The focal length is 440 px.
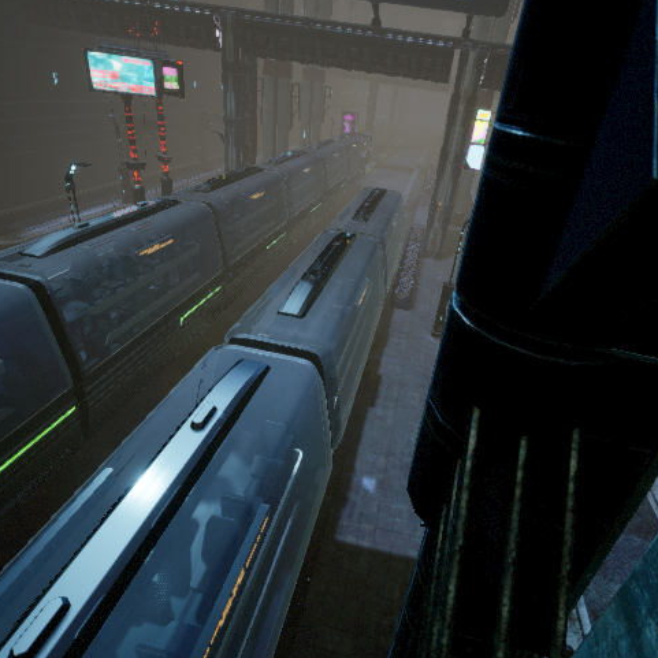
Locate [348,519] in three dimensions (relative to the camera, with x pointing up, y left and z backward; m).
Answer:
(-4.77, -0.51, -10.94)

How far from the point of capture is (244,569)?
5.20m

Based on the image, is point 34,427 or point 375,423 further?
point 375,423

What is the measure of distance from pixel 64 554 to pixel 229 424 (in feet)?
25.6

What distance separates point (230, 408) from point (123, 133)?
38.5 metres

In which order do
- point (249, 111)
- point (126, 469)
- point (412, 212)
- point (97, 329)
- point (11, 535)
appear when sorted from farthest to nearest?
point (412, 212) → point (249, 111) → point (97, 329) → point (126, 469) → point (11, 535)

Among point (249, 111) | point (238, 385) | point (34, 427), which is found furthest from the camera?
point (249, 111)

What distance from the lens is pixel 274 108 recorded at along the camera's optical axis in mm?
35855

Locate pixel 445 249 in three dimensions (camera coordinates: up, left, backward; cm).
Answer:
(567, -837, -3074)

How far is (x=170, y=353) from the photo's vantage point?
16042mm

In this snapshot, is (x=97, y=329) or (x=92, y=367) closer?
(x=92, y=367)

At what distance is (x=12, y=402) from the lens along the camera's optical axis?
416 inches

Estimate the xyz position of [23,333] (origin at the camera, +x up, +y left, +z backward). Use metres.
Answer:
(-0.10, 7.04, -10.82)

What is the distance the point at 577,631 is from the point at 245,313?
17.8m

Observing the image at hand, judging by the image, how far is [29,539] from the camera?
36.9 feet

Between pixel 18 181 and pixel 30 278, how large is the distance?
24.4 metres

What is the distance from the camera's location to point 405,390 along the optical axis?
15799mm

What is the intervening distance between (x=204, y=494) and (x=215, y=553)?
64.7 inches

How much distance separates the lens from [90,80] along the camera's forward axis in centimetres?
1883

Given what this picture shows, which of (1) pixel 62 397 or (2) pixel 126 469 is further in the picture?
(2) pixel 126 469

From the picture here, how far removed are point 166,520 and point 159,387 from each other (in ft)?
40.9

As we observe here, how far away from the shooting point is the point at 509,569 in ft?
2.84

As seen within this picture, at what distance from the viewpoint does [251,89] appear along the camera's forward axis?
29.0 metres
